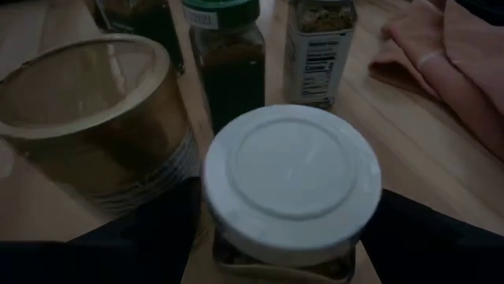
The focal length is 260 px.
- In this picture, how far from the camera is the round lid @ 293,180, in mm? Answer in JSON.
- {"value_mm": 78}
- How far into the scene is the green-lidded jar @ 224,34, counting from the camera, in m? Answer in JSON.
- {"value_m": 0.149}
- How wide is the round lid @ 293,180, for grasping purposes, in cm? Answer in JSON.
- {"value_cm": 5.5}
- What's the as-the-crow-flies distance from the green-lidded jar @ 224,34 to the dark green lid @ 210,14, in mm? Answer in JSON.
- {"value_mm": 14}
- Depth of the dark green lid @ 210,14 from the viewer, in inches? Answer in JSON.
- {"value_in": 5.4}
